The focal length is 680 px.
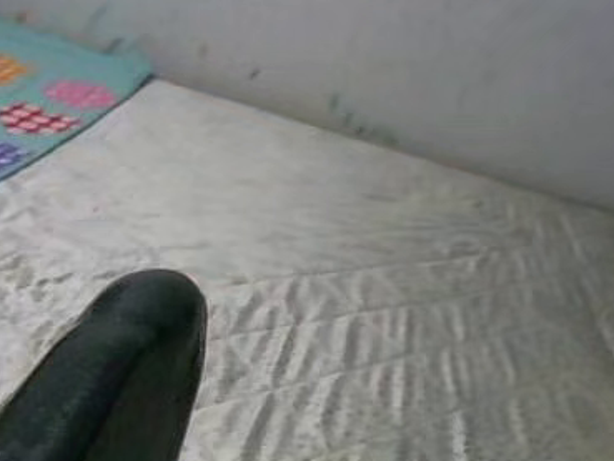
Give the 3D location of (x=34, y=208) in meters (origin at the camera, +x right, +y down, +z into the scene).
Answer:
(-0.340, -0.025, 0.899)

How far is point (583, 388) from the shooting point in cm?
80.6

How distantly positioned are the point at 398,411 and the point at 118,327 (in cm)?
64.2

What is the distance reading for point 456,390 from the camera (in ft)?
2.435

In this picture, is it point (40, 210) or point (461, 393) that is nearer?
point (461, 393)

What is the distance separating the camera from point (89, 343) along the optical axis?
7.8 cm

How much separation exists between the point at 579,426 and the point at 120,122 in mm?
896

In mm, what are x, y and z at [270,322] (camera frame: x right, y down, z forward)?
(-40, 106, 784)

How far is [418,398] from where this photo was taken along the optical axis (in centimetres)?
71.4

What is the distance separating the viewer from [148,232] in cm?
90.9

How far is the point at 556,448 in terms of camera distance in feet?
2.270

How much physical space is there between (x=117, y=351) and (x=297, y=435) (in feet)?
1.898

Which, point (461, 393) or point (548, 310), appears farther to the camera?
point (548, 310)

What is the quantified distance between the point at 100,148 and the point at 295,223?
33.3 centimetres

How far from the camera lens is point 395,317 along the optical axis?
852 millimetres

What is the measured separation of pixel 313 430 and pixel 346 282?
295 millimetres

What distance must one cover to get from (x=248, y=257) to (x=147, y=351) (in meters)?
0.829

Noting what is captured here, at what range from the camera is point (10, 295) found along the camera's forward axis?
73.3 cm

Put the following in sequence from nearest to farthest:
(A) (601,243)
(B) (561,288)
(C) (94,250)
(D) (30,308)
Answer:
1. (D) (30,308)
2. (C) (94,250)
3. (B) (561,288)
4. (A) (601,243)

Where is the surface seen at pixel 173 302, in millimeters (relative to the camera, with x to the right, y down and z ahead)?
(-17, 10, 92)

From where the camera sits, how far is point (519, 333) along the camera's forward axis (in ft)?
2.926

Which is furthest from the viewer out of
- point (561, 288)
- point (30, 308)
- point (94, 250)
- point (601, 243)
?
point (601, 243)

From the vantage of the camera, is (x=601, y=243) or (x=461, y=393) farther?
(x=601, y=243)
